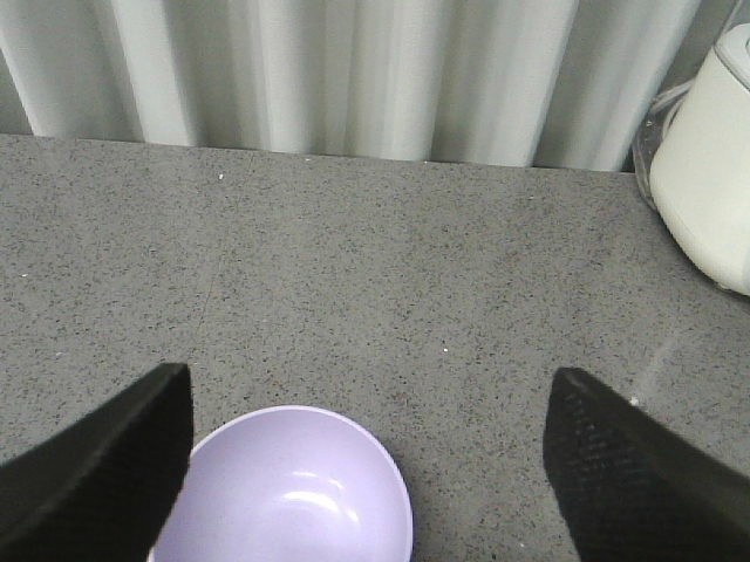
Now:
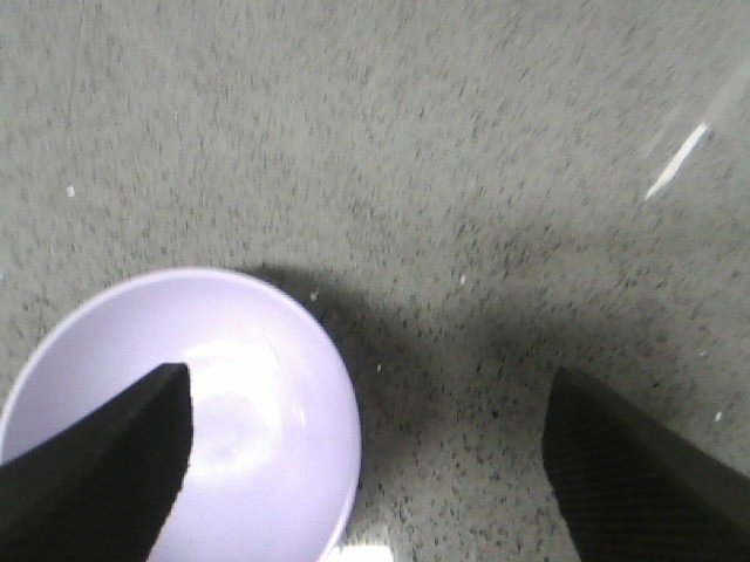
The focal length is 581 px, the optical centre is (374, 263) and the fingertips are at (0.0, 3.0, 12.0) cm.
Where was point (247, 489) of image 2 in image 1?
out of view
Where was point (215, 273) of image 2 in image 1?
[306, 407]
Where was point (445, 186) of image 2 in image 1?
[458, 390]
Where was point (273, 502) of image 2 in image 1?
out of view
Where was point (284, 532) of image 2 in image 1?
out of view
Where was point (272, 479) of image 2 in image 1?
out of view
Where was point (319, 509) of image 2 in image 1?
out of view
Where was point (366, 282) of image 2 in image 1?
[402, 448]
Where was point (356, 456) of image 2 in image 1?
[409, 549]
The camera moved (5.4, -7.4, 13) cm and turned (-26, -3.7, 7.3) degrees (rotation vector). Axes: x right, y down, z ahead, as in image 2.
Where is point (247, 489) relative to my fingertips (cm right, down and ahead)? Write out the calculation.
In image 1: out of view, so can't triangulate
Depth ≈ 25.1 cm
Right of the camera = (x - centre x) · depth / focal length = (247 - 374) · 25.1 / 581 = -5.5 cm
Down from the camera = (y - centre y) · depth / focal length = (489 - 263) · 25.1 / 581 = 9.8 cm
Offset = (right, down, depth) - fingertips = (-5.5, 9.8, 25.1) - (0.0, 3.0, 12.0) = (-5.5, 6.8, 13.1) cm
If I closed now, would that point be between the fingertips? no
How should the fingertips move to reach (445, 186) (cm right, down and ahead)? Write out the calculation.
In image 1: (458, 390)
Lens distortion: small
Without the rotation = (458, 390) rotated by (26, 3.7, -7.3) degrees = (497, 108)
Parallax in y = 108 - 186 = -78 px
Pixels from centre = 108 - 263 = -155 px
Depth = (focal length · move down - pixels from centre · move ahead) / parallax = (581 · (-7.4) - (-155) · 13) / (-78) = (-4299.4 - (-2015)) / (-78) = -2284.4 / (-78) = 29.3 cm
Right of the camera = (x - centre x) · depth / focal length = (445 - 374) · 29.3 / 581 = 3.6 cm
Down from the camera = (y - centre y) · depth / focal length = (186 - 263) · 29.3 / 581 = -3.9 cm
Offset = (right, down, depth) - fingertips = (3.6, -3.9, 29.3) - (0.0, 3.0, 12.0) = (3.6, -6.9, 17.3) cm
If I closed now, would that point be between the fingertips? no
